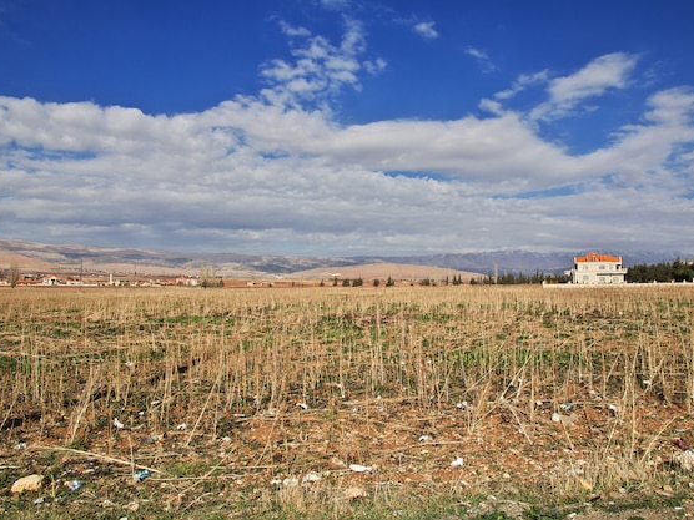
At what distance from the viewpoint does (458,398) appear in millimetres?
8405

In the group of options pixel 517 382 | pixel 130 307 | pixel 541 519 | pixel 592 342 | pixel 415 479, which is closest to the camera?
pixel 541 519

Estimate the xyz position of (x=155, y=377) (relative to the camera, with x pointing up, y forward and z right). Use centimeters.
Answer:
(-221, 1022, -361)

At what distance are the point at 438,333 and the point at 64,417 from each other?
9.99m

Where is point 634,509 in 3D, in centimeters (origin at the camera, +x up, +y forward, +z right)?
(-207, 444, 238)

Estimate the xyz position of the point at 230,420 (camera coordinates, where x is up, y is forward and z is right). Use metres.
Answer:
(-2.22, 7.45, -1.60)

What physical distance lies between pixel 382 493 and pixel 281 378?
499cm

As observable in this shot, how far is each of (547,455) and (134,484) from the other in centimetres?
434

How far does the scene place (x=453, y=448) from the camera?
622cm

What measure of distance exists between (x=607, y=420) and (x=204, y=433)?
206 inches

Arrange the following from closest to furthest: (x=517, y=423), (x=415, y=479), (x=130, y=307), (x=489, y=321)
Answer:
(x=415, y=479) < (x=517, y=423) < (x=489, y=321) < (x=130, y=307)

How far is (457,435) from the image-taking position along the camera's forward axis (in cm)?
661

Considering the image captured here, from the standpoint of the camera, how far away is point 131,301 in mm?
28928

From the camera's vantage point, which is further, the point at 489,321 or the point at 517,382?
the point at 489,321

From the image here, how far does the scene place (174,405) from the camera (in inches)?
325

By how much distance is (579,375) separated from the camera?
9.09 m

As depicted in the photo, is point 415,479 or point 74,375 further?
point 74,375

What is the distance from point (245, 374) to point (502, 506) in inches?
242

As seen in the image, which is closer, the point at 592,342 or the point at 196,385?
the point at 196,385

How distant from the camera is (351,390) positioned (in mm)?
9077

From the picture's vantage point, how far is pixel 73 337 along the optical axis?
52.1ft

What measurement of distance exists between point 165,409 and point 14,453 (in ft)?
7.17

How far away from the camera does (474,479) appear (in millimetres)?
5298
